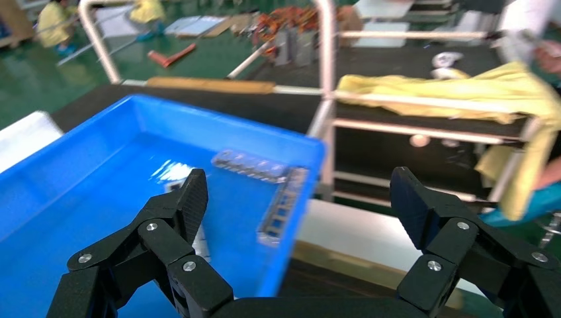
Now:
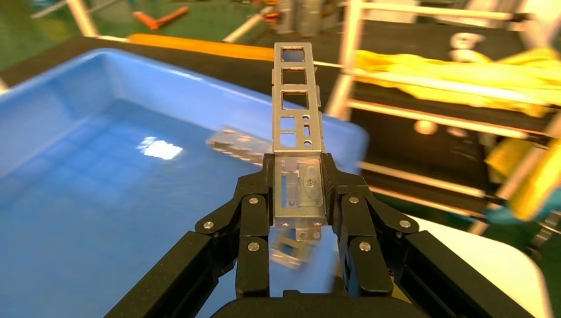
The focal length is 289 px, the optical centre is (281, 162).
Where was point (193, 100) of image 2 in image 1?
[200, 130]
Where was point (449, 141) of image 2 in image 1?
[443, 152]
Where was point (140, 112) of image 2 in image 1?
[160, 142]
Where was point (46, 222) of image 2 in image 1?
[98, 223]
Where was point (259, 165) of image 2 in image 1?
[252, 176]
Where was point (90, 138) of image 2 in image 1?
[124, 163]
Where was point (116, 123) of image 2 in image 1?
[143, 151]
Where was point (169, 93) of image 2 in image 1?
[182, 126]
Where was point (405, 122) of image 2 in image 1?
[401, 137]
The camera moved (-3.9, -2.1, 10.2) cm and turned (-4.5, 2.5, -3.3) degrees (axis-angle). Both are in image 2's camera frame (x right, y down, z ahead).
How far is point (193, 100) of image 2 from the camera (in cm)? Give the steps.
Same point in image 1: (200, 130)
Lens distortion: small
Without the rotation = (200, 130) rotated by (4.5, -2.5, 3.3) degrees = (188, 101)
Shift in x = 188 - 193 = -5 px, too small to triangulate
Estimated depth ≈ 37.7 cm
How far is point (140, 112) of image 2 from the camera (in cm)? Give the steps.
Same point in image 1: (160, 142)
Lens distortion: small
Without the rotation = (160, 142) rotated by (4.5, -2.5, 3.3) degrees = (146, 111)
Shift in x = 146 - 140 = 6 px, too small to triangulate
Estimated depth ≈ 39.6 cm
